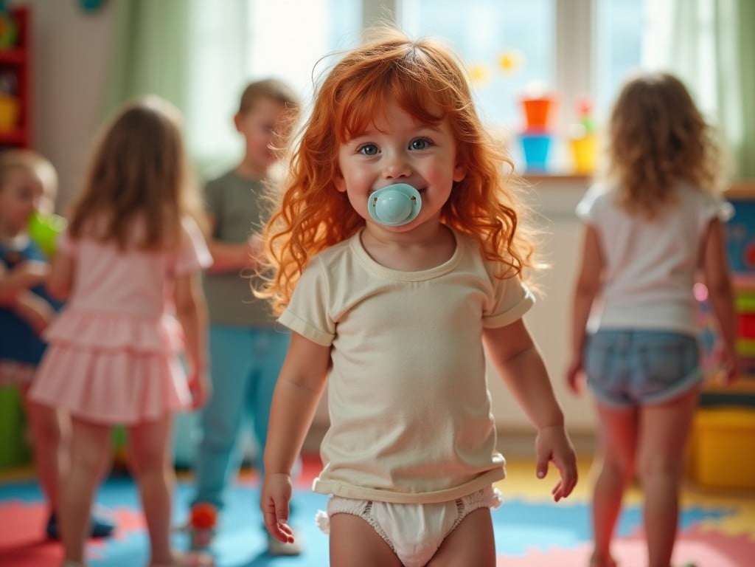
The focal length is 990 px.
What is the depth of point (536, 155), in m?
3.36
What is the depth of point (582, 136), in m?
3.33
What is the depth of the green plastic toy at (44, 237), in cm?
267.0
